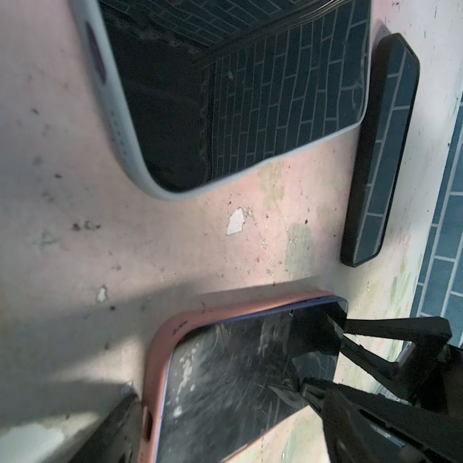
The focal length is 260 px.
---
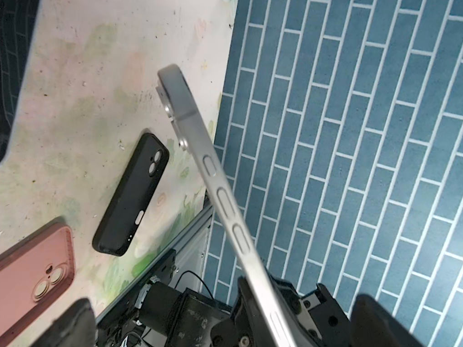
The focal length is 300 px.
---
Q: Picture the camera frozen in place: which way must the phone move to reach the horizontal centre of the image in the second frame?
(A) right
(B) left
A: (A) right
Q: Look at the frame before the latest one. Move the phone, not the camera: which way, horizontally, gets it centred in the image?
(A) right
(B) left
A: (B) left
